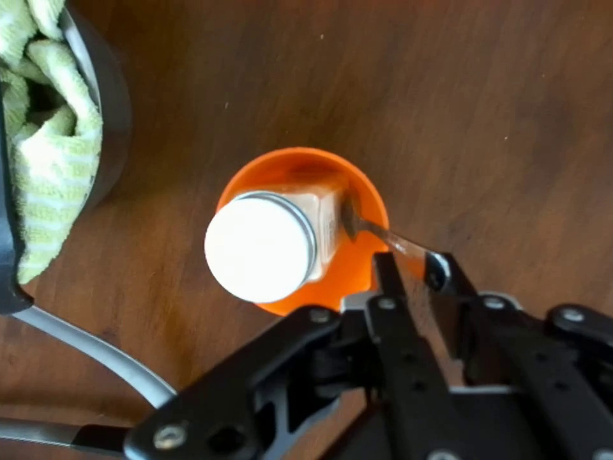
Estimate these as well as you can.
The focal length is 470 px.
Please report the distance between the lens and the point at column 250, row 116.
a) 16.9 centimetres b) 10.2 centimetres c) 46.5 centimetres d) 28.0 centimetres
d) 28.0 centimetres
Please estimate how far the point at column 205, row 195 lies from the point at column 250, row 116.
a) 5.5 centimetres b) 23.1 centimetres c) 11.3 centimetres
a) 5.5 centimetres
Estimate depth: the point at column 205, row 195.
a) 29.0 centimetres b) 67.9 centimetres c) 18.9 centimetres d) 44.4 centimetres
a) 29.0 centimetres
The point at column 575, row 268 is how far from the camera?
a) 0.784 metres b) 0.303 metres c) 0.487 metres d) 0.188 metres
b) 0.303 metres
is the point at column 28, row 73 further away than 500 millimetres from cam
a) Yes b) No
b) No
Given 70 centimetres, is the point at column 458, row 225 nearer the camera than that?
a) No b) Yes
b) Yes
